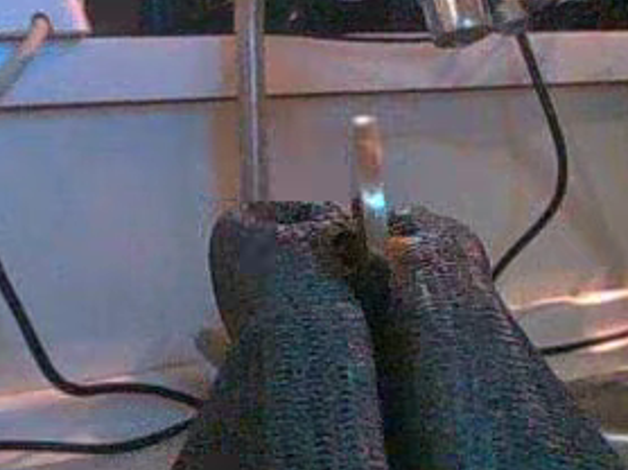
Question: What's the z-distance of the spot at (493, 7) from the camera in centimetres? Round it. Tell me briefly.
Answer: 35 centimeters.

Question: What's the z-distance of the spot at (168, 89) from the camera in centimetres? Round it. Tell me briefly.
Answer: 53 centimeters.

Question: What's the z-distance of the spot at (249, 231) from the camera in centimetres? Round it. Tell me briefly.
Answer: 9 centimeters.

Question: What's the z-distance of the spot at (163, 118) from the camera in centimetres? Round it. Tell me briefly.
Answer: 54 centimeters.

Question: What's the z-distance of the spot at (428, 10) from the camera in centimetres? Round it. Tell me briefly.
Answer: 35 centimeters.

Question: What's the z-distance of the spot at (116, 175) from the camera in centimetres? Round it. Tell me briefly.
Answer: 53 centimeters.

Question: Where along the depth axis is the spot at (482, 462), counting from the camera in centimetres? Round it. Tell me briefly.
Answer: Estimated at 6 centimeters.

Question: What's the length of the vector from the spot at (482, 462) to the spot at (168, 89) in centimetres? Round it. Answer in a sentence.
Answer: That's roughly 48 centimeters.

